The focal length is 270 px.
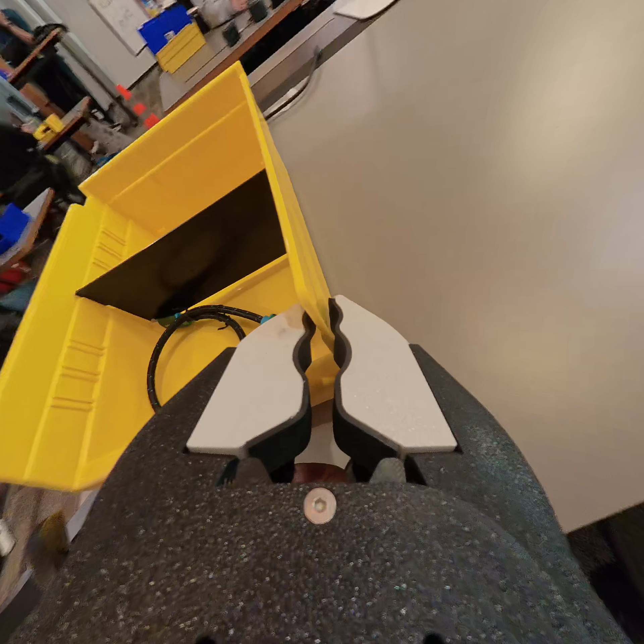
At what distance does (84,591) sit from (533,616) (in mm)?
67

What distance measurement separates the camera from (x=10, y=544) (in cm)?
150.9

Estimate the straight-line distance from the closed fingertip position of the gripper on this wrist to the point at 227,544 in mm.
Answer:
111

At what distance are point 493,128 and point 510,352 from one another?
0.631 feet

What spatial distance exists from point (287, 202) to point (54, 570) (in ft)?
0.630

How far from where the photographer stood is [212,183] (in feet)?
1.052

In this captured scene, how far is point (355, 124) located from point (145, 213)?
26.8 centimetres

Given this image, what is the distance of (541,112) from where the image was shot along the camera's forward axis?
0.209m

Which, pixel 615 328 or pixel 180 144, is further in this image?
pixel 180 144

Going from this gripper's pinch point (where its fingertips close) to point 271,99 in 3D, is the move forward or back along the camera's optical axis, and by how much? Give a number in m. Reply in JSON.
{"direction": "forward", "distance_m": 0.293}

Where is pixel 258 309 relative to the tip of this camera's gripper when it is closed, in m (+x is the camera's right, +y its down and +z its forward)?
(-0.055, -0.001, 0.094)

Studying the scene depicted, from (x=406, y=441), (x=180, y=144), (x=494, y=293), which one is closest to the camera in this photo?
(x=406, y=441)

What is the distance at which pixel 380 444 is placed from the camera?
0.212 ft

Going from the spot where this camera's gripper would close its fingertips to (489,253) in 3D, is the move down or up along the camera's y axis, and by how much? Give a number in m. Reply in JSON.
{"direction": "up", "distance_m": 0.036}

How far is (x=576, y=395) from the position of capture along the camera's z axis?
13.2cm

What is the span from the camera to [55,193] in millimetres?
2977

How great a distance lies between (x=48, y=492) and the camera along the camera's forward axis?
1.587 meters

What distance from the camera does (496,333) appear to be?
15.9 centimetres

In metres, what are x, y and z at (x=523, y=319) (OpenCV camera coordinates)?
(0.116, -0.001, 0.156)

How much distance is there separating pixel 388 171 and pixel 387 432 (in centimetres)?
25.5

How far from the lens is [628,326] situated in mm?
135

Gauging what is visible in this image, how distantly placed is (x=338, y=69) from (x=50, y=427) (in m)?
0.512

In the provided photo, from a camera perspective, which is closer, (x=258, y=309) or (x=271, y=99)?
(x=258, y=309)

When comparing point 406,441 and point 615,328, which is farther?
point 615,328

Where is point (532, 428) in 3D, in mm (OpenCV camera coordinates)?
(104, 53, 134)

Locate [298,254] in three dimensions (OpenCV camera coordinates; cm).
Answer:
(-1.0, -3.0, 11.9)

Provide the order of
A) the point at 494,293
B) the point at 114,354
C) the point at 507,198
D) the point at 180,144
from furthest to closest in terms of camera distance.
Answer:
the point at 180,144 → the point at 114,354 → the point at 507,198 → the point at 494,293
